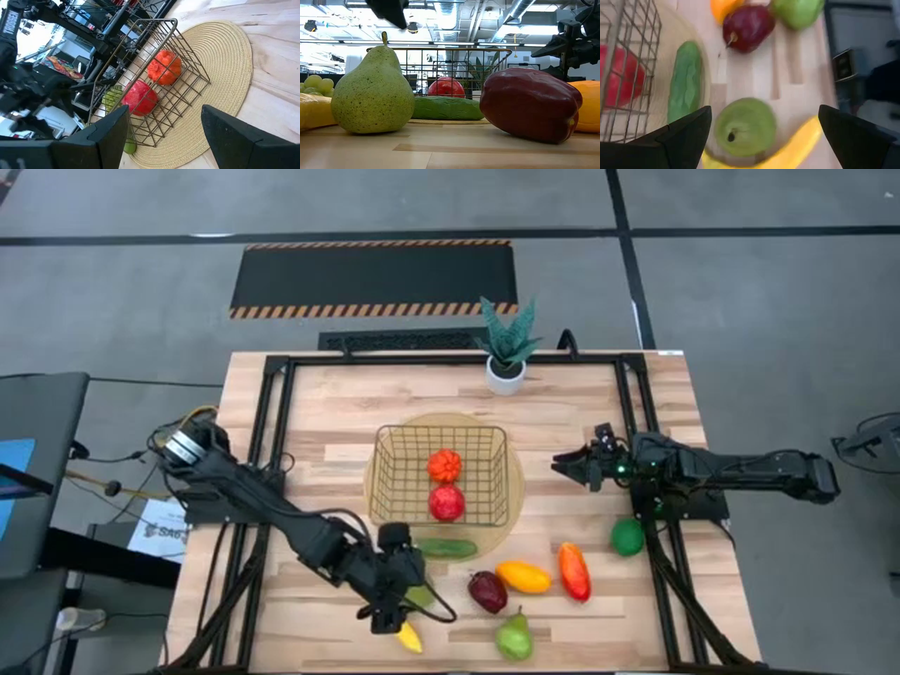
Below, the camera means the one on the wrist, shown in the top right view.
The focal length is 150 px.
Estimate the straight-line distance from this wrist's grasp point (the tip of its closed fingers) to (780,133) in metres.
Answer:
0.14

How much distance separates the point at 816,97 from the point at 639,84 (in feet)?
0.89

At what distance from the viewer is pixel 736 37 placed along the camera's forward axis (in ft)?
0.70

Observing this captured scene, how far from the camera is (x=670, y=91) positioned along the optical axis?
0.20m

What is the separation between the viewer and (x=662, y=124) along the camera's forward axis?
22.1 cm

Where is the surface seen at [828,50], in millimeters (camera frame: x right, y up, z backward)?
(144, 66, -280)

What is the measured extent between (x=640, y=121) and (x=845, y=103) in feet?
1.05

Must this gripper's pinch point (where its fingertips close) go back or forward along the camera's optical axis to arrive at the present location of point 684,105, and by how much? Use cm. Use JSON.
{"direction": "forward", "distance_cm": 8.7}

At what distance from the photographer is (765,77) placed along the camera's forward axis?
255 mm

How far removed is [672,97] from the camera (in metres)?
0.20

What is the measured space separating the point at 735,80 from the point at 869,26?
11.44 inches

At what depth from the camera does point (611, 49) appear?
0.12 metres

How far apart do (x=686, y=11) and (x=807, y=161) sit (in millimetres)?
322

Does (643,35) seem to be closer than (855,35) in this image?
Yes

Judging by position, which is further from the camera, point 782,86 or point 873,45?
point 873,45

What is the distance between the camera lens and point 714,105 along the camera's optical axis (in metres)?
0.24

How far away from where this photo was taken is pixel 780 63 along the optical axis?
264 mm

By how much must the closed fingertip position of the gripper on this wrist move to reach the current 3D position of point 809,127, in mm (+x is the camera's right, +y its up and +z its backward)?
(72, -39, -105)

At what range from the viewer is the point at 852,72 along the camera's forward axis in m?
0.22

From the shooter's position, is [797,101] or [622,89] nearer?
[622,89]

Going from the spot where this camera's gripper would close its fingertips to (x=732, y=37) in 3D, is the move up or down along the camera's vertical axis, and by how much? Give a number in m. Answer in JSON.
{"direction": "up", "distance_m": 0.088}

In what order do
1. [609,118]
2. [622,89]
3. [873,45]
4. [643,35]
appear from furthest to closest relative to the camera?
[873,45] → [643,35] → [609,118] → [622,89]

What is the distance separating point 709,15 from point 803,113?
0.24 meters

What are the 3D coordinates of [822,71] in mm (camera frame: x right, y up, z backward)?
(127, 27, -269)

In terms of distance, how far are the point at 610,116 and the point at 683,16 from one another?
19.4cm

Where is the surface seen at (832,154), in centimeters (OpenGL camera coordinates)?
(12.5, -10.6, -23.3)

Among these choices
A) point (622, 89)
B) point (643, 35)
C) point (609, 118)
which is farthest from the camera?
point (643, 35)
